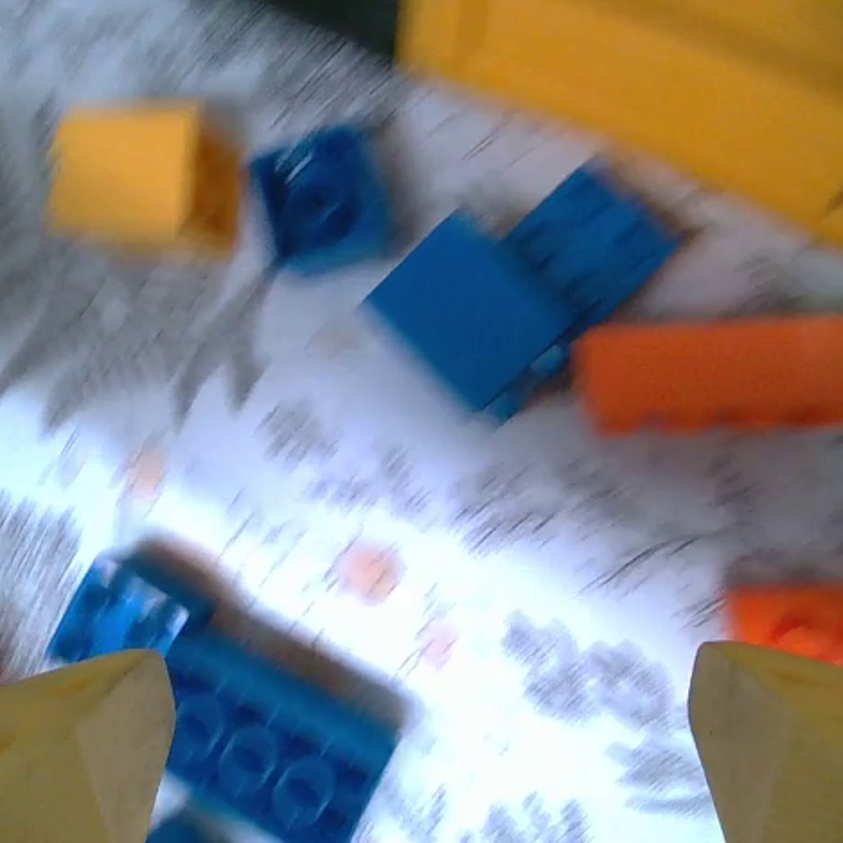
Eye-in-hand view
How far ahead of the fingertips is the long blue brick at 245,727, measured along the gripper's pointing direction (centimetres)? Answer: Roughly 5.9 centimetres ahead of the tips.
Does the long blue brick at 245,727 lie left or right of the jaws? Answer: Left, that's it.
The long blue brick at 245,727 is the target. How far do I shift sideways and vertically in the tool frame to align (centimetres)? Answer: Move 4.6 centimetres left and 7.7 centimetres down.
